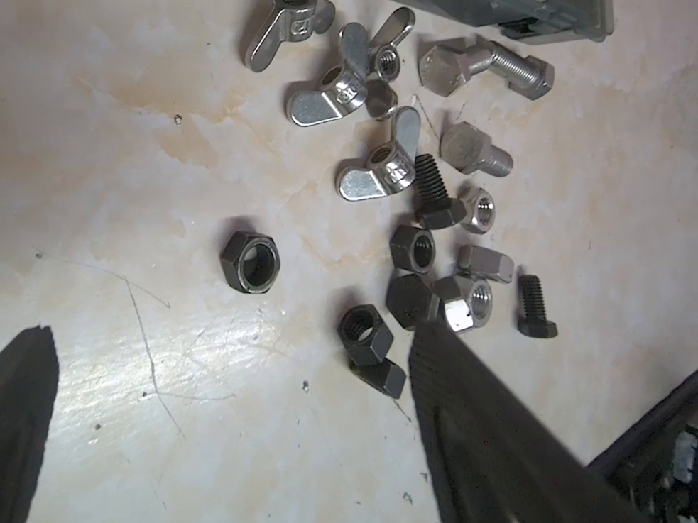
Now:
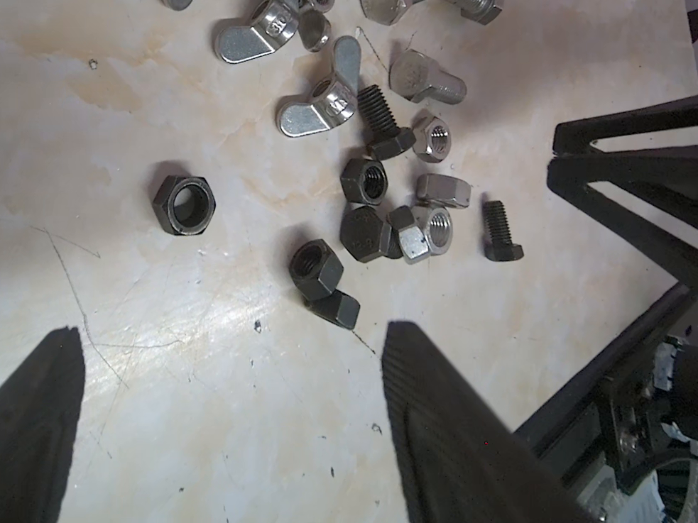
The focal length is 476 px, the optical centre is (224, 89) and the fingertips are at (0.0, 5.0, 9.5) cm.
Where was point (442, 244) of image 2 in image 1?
[481, 317]
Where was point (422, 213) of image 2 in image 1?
[464, 284]
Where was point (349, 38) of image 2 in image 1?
[410, 108]
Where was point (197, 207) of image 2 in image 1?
[260, 264]
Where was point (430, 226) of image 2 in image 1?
[472, 298]
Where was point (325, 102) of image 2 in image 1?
[384, 170]
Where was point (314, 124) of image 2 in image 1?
[372, 190]
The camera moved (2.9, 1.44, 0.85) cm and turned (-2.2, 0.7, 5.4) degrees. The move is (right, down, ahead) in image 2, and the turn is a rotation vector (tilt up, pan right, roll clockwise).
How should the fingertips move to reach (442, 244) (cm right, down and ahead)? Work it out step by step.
In image 1: (481, 317)
Lens distortion: small
With the camera's turn undone = (481, 317) rotated by (2.2, -0.7, -5.4) degrees = (488, 269)
Disparity in x = 488 - 442 = 46 px
Pixels from centre = 488 - 224 = 264 px
Depth = (focal length * move right - pixels from centre * move ahead) / disparity = (476 * 2.9 - 264 * 0.85) / 46 = (1380.4 - 224.4) / 46 = 1156 / 46 = 25.1 cm
Right of the camera ~ 11.5 cm
Down from the camera ~ 7.7 cm
From the fingertips = (right, down, depth) - fingertips = (11.5, 7.7, 25.1) - (0.0, 5.0, 9.5) = (11.5, 2.7, 15.6) cm
If I closed now, would that point be between the fingertips? no
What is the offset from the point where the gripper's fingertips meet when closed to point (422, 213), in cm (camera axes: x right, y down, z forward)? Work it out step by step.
In image 1: (464, 284)
Lens distortion: small
With the camera's turn undone = (464, 284) rotated by (2.2, -0.7, -5.4) degrees = (470, 239)
Disparity in x = 470 - 422 = 48 px
Pixels from centre = 470 - 224 = 246 px
Depth = (focal length * move right - pixels from centre * move ahead) / disparity = (476 * 2.9 - 246 * 0.85) / 48 = (1380.4 - 209.1) / 48 = 1171.3 / 48 = 24.4 cm
Right of the camera ~ 10.1 cm
Down from the camera ~ 6.0 cm
From the fingertips = (right, down, depth) - fingertips = (10.1, 6.0, 24.4) - (0.0, 5.0, 9.5) = (10.1, 1.0, 14.9) cm
If I closed now, would that point be between the fingertips? no
